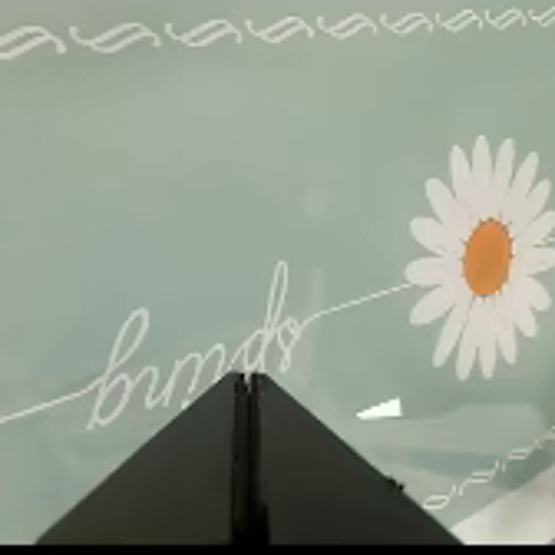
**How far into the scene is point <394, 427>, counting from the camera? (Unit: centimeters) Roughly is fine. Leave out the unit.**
37

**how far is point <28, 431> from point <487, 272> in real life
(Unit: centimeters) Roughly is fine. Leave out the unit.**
24

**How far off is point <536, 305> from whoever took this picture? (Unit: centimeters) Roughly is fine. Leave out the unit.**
43

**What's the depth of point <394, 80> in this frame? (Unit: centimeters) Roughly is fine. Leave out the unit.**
34

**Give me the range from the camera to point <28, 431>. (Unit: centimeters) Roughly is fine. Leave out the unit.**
26

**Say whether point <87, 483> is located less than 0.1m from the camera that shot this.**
No

